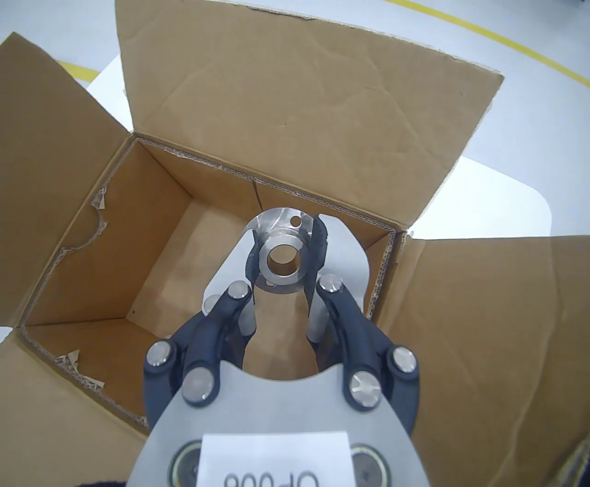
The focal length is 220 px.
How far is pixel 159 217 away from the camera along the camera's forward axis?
32.8cm

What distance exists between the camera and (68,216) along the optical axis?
0.681 feet

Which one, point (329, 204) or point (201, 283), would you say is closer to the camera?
point (329, 204)

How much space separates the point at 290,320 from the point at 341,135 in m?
0.26

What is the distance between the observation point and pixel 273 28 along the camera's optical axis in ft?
0.47

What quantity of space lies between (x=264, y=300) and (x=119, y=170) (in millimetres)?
245

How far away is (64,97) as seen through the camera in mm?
173

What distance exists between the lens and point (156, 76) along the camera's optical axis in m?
0.19

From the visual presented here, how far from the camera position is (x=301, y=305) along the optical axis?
330 millimetres

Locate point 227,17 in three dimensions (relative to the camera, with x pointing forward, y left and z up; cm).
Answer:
(14.8, 4.2, 15.6)

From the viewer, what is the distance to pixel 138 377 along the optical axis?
0.715 feet

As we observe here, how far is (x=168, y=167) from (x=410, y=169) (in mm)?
278

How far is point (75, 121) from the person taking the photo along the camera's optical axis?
0.19 meters

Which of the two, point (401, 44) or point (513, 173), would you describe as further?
point (513, 173)

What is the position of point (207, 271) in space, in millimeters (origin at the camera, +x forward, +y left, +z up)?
(354, 127, -56)

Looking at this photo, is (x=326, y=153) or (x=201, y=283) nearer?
(x=326, y=153)

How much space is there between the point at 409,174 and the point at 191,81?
0.640 feet
